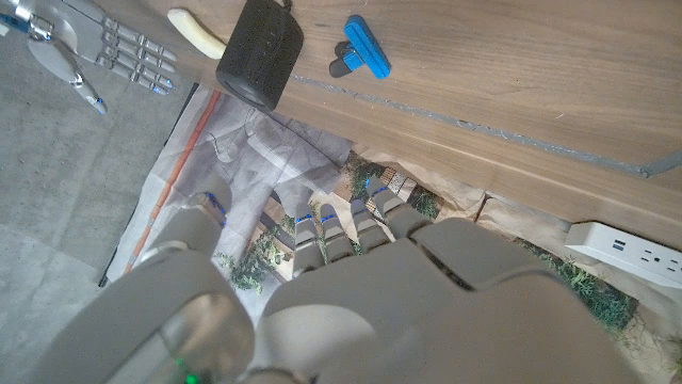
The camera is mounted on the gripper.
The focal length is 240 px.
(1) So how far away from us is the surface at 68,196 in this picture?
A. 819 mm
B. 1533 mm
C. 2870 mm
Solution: A
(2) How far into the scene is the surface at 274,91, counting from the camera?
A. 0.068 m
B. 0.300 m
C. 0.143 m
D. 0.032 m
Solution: B
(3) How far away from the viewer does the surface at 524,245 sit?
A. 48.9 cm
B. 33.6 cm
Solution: A
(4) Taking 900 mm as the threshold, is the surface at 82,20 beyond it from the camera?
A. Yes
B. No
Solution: B
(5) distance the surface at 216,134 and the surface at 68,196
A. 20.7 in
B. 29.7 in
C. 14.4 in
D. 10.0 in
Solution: A
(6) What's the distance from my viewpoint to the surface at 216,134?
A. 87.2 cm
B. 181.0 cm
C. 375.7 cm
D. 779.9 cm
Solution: A
